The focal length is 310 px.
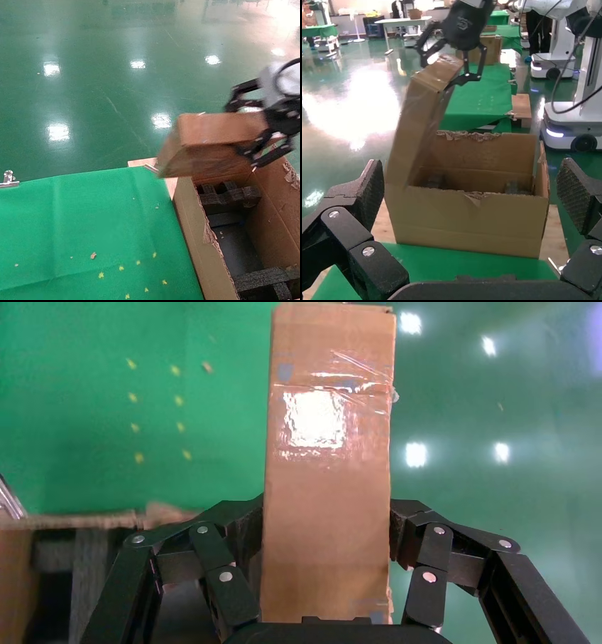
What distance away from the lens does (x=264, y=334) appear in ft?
1.882

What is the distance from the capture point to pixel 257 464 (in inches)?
21.51

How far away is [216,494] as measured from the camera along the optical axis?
51.7 centimetres
